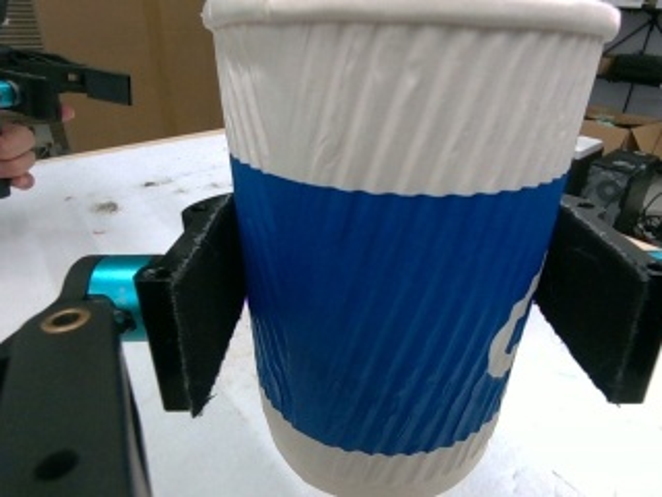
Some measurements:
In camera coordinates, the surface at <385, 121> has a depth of 2 in.
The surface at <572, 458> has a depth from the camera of 8 in.
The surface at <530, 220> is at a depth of 3 in.
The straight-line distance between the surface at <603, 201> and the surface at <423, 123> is 71 in.
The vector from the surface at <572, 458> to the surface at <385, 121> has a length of 9 in.
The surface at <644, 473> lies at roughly 8 in from the camera.
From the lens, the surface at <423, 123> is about 2 in away.
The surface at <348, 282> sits 3 in from the camera.
